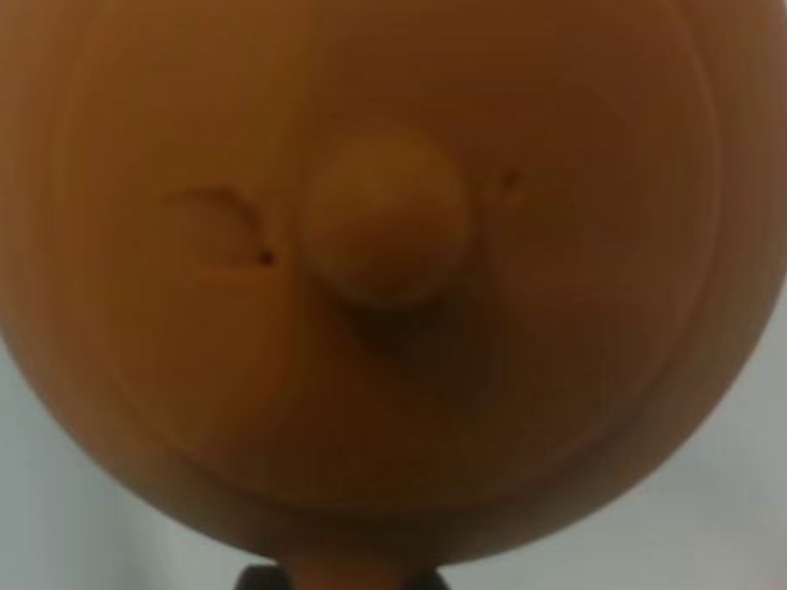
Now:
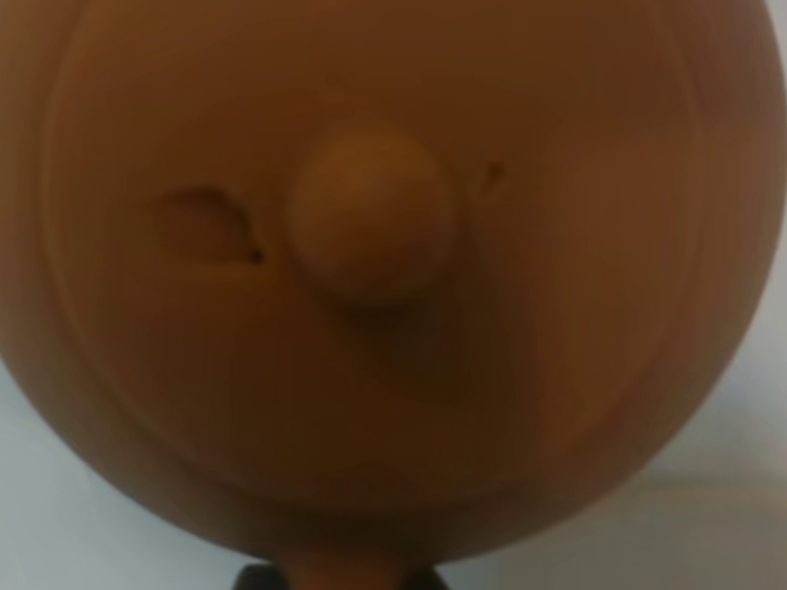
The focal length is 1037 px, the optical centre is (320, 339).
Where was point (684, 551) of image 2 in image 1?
out of view
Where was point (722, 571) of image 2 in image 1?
out of view
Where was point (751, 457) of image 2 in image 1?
out of view
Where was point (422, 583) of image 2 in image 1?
on the gripper
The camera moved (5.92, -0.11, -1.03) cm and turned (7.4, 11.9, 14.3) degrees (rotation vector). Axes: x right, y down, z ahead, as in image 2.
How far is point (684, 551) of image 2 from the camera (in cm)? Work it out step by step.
In image 1: out of view, so can't triangulate
Estimated depth: about 20.1 cm
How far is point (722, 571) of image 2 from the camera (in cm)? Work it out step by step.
In image 1: out of view, so can't triangulate
Estimated depth: about 20.0 cm
